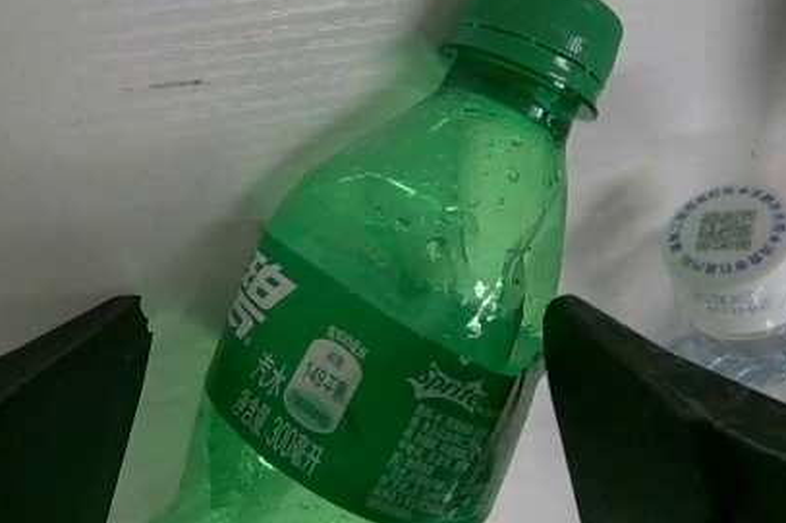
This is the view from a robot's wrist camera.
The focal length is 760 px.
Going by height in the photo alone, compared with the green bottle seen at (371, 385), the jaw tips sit higher.
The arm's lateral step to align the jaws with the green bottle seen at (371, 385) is 0.2 in right.
